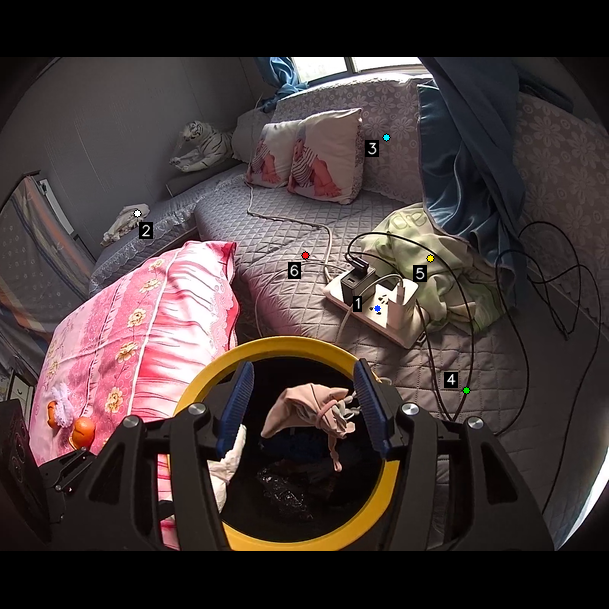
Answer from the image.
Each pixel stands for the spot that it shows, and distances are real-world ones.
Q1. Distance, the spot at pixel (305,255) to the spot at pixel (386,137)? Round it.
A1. 0.54 m

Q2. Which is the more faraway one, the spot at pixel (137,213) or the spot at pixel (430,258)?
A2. the spot at pixel (137,213)

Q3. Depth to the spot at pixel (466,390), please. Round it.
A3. 0.27 m

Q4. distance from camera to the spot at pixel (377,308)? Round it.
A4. 0.39 m

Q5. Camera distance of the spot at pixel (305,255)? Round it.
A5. 0.57 m

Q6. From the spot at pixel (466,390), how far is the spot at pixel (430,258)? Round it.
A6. 0.23 m

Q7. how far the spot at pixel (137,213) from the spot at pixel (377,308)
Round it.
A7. 1.99 m

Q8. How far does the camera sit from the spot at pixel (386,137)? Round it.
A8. 0.63 m

